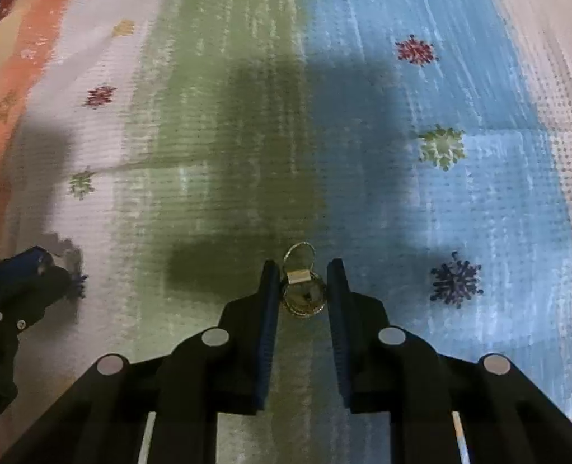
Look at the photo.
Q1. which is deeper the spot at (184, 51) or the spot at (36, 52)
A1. The spot at (36, 52) lies farther out.

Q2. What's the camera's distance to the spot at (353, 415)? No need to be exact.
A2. Around 5 inches.

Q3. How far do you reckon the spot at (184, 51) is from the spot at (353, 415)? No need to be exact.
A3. Straight line: 8 inches.

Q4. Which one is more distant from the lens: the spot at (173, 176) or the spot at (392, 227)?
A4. The spot at (173, 176) is deeper.

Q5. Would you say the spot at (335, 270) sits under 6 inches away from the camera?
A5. Yes.

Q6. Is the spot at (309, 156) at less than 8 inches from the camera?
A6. Yes.

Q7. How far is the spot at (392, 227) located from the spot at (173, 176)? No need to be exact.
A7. The distance is about 4 inches.

